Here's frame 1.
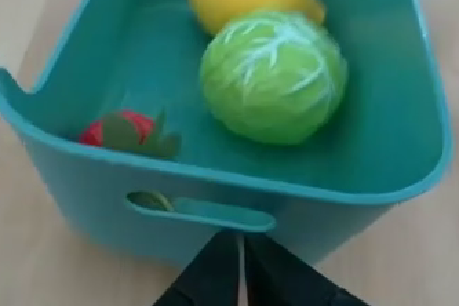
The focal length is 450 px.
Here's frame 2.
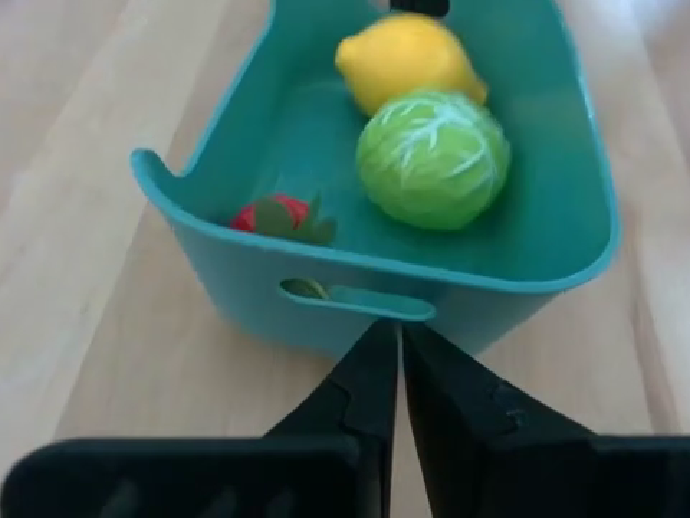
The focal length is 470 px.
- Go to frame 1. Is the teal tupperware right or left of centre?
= right
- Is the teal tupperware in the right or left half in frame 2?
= right
